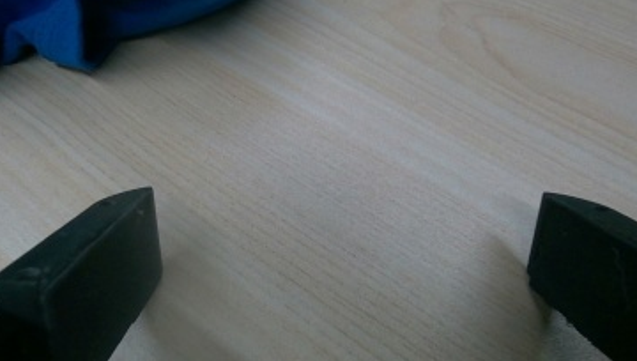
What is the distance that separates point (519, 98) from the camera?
0.124 m

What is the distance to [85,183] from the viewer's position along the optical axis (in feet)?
0.354

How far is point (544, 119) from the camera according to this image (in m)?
0.121

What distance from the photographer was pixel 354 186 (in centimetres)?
10.9

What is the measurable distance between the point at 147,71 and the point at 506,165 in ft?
0.385

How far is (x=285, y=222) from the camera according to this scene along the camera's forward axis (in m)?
0.104

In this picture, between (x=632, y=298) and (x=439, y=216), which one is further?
(x=439, y=216)

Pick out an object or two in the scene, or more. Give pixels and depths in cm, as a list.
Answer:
- shirt (39,9): 11.9 cm

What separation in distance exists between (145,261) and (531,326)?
0.294 ft

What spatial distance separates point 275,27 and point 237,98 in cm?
3.3

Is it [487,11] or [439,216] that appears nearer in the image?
[439,216]

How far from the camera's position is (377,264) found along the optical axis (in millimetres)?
100

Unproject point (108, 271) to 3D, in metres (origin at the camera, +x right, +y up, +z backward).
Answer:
(-0.034, -0.015, -0.062)

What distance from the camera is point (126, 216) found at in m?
0.069

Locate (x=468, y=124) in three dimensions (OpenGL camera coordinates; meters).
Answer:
(0.046, 0.017, -0.119)

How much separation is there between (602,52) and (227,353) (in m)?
0.153

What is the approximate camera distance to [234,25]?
0.137m

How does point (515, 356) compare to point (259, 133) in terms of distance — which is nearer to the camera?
point (515, 356)
